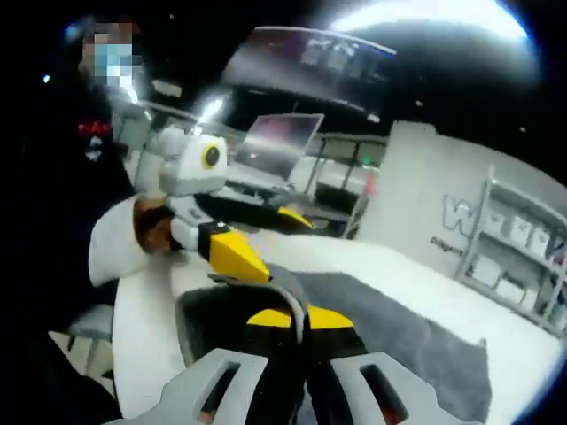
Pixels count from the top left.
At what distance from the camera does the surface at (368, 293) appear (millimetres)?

325mm.

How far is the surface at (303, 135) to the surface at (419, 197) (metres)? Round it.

Best guess: 2.47m.

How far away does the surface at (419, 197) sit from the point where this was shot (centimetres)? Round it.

The depth is 225cm.

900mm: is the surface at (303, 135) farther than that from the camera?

No.

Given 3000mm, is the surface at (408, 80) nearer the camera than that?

Yes.

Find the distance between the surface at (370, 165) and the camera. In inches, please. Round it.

137in.

